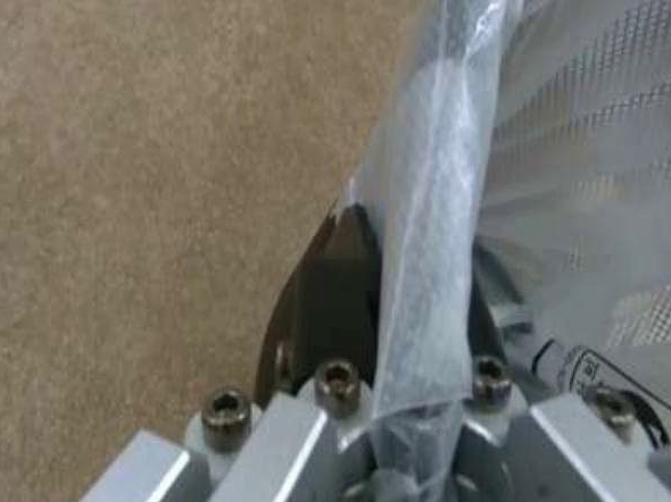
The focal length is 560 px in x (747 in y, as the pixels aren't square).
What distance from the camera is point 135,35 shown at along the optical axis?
44.0 cm

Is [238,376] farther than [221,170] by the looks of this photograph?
No

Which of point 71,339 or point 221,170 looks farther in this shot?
point 221,170

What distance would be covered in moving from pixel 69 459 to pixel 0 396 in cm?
5.3

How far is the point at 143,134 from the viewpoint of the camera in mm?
416

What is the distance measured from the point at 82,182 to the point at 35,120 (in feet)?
0.164

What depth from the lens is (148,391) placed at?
36.4cm

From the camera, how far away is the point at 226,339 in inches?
15.30

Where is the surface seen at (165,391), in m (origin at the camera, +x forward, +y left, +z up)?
(0.367, 0.114, -0.071)

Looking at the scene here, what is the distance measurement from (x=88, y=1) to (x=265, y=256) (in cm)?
21.3

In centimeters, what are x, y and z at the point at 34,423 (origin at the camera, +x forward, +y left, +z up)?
(34.0, 18.8, -8.1)

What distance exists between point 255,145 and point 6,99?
0.602 ft

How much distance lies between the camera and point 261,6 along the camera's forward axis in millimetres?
480

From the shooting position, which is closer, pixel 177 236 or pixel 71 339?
pixel 71 339

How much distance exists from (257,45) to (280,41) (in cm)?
2.1

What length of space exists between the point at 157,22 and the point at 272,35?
0.312 ft

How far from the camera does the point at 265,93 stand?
0.455 m

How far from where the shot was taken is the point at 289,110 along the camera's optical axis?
1.499 ft

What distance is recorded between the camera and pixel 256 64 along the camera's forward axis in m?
0.462

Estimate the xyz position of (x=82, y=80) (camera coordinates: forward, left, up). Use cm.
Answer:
(41.6, 19.3, 9.8)

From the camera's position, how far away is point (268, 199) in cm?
42.9
